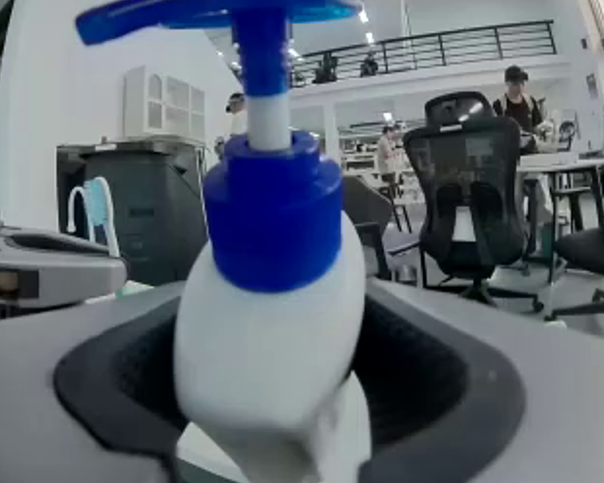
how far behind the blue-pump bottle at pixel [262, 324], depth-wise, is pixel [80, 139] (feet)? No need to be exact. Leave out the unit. 6
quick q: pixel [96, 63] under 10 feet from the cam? Yep.
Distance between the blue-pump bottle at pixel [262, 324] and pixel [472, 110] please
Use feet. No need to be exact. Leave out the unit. 4
